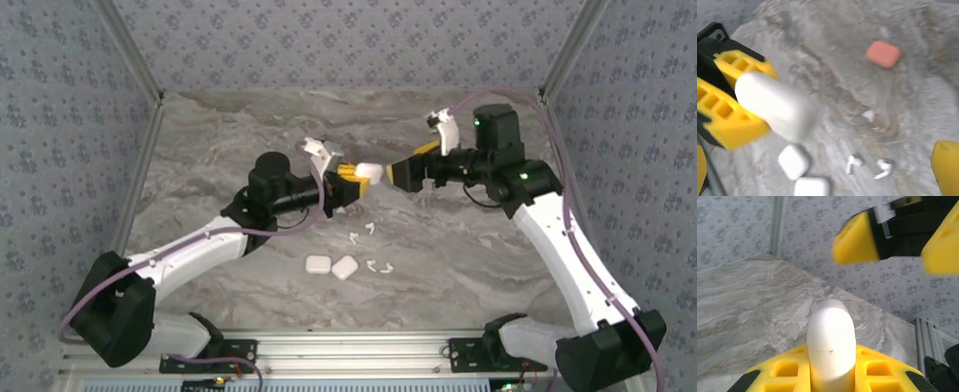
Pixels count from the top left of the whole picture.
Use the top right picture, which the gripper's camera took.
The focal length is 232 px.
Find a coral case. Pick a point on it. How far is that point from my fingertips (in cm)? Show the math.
Where the fingertips would meet: at (819, 154), depth ≈ 9.4 cm
Coral case: at (883, 54), depth ≈ 42.6 cm
Forward = object depth - fingertip depth = 42.6 - 9.4 = 33.2 cm
Right of the fingertips ≈ 12.3 cm
Down from the fingertips ≈ -5.9 cm
Straight-line distance = √(forward² + right² + down²) = √(33.2² + 12.3² + (-5.9)²) = 35.9 cm
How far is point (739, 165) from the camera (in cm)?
46.8
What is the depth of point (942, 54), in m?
0.40
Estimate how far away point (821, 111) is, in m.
0.45
